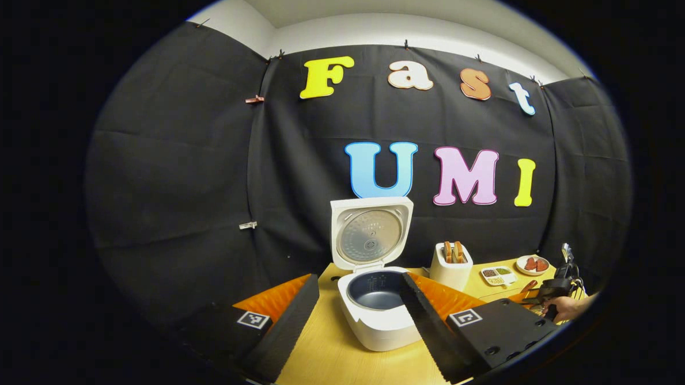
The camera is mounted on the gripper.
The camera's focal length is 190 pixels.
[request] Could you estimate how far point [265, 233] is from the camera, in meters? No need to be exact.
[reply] 0.89 m.
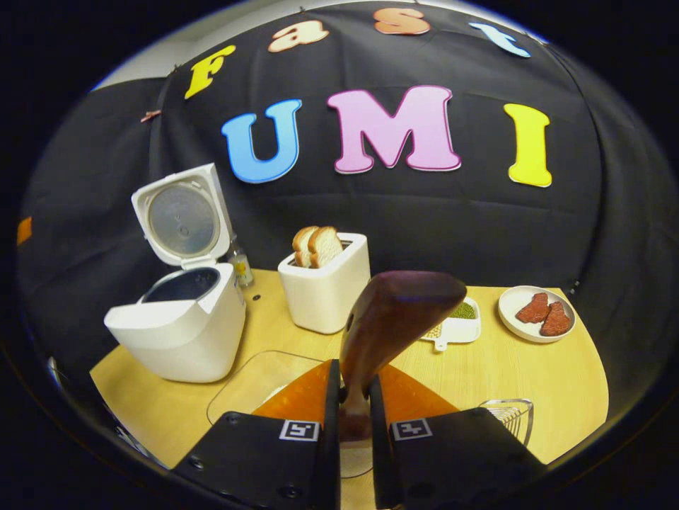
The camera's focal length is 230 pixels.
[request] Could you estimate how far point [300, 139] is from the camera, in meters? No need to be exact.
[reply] 0.61 m.
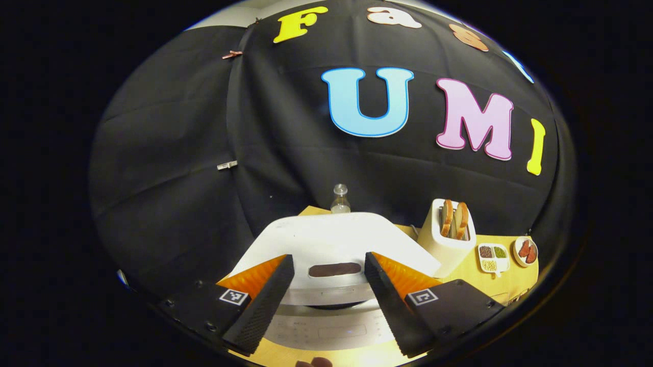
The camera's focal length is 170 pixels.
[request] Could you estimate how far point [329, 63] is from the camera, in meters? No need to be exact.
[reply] 0.44 m.
